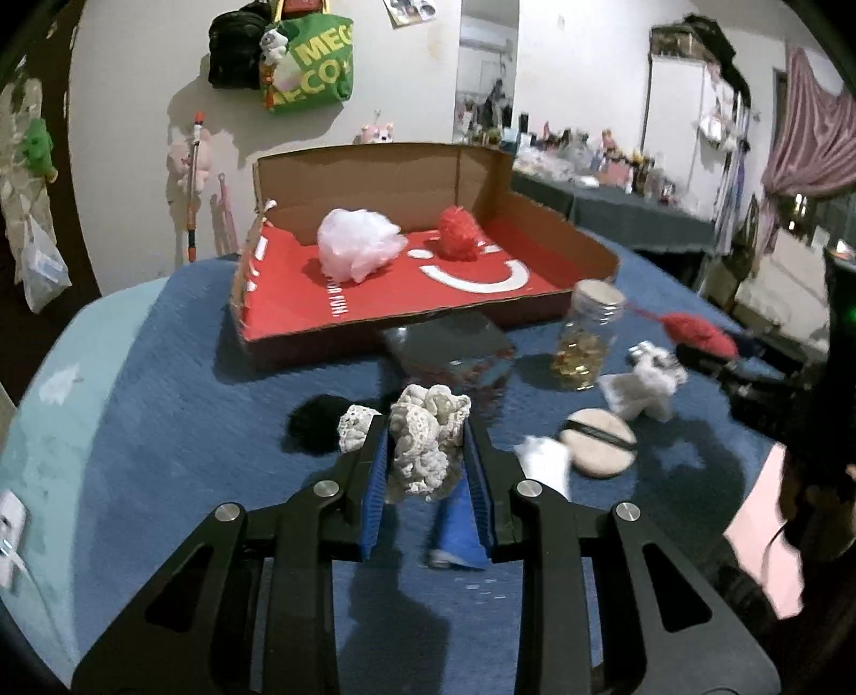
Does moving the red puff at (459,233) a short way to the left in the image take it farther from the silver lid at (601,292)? yes
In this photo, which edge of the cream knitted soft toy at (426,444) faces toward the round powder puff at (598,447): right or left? right
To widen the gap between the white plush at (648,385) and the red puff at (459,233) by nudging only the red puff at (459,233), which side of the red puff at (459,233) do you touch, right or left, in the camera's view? right
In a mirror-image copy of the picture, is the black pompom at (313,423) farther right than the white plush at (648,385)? yes
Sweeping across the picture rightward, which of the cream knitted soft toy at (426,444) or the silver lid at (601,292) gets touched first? the cream knitted soft toy
